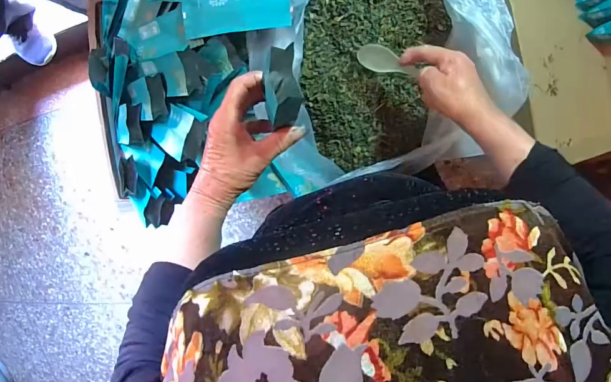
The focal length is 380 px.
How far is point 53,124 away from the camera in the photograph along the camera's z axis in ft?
3.708

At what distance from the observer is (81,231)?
1200mm

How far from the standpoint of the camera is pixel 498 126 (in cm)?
33.8

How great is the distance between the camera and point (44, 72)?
3.487 feet

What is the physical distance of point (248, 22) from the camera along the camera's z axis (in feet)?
1.332

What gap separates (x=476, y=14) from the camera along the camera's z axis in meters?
0.370

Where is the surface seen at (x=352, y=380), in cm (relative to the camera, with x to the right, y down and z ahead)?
(1.9, 8.2, 15.0)

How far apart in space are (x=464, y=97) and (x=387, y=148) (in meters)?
0.194

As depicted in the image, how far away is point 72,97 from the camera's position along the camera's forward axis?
3.644 ft

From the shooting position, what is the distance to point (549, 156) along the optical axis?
0.316 m

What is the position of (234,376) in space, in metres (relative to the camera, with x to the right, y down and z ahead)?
(-0.034, 0.087, 0.163)

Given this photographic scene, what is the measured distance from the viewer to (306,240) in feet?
0.687

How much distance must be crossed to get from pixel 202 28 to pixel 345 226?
1.085 feet

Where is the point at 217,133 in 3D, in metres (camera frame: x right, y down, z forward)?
(-0.083, -0.054, 0.352)
